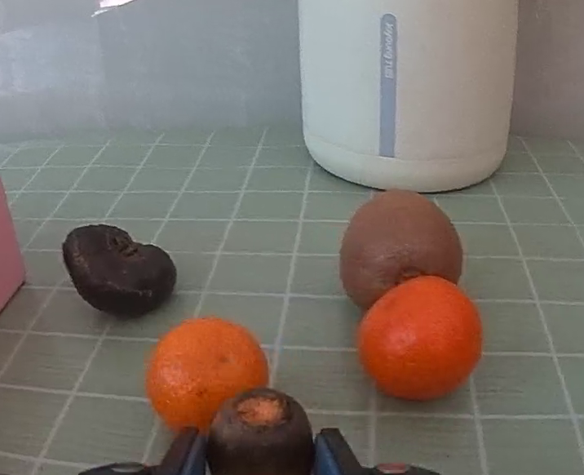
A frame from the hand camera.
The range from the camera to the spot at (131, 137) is 0.43 m.
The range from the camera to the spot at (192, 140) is 0.42 m.
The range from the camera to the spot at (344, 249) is 0.23 m.
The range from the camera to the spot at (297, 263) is 0.28 m.
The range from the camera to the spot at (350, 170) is 0.34 m.
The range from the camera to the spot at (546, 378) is 0.21 m.
